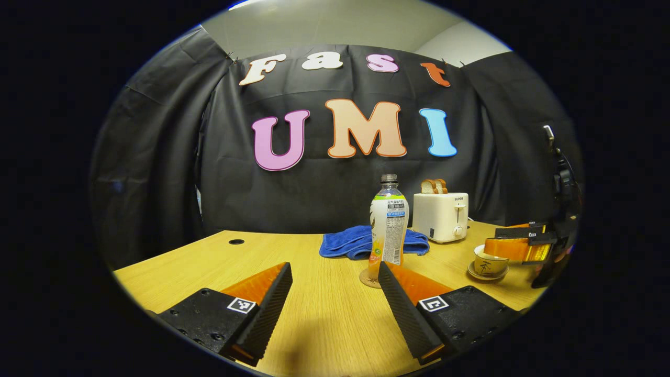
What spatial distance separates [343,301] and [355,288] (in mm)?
46

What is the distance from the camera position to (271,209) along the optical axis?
0.753 meters

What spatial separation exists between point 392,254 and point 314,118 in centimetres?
71.9

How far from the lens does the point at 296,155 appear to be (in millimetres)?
742

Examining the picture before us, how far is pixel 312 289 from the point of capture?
254mm

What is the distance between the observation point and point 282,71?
0.726m

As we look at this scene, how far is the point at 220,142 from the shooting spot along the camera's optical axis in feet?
2.169

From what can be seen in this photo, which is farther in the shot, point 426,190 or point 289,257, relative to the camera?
point 426,190

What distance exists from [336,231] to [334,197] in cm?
18.2

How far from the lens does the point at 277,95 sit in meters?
0.720

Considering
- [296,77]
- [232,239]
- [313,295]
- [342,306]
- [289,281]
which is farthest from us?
[296,77]

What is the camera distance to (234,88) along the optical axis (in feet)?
2.336

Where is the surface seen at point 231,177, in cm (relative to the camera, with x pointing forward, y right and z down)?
(69.2, -50.7, -8.0)

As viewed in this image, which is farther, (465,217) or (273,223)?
(273,223)

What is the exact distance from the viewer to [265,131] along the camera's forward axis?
750mm

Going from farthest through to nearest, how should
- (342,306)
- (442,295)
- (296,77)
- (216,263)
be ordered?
(296,77)
(216,263)
(342,306)
(442,295)

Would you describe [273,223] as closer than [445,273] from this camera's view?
No

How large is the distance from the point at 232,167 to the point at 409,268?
84.4cm

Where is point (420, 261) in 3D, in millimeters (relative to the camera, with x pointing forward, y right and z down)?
(348, 208, 194)

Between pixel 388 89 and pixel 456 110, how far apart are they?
46.1 centimetres

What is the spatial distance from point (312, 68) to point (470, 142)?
1.032 meters

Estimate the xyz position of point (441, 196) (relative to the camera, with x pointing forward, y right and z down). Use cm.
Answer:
(45.2, 32.8, 1.3)

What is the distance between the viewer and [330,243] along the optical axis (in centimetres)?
49.9
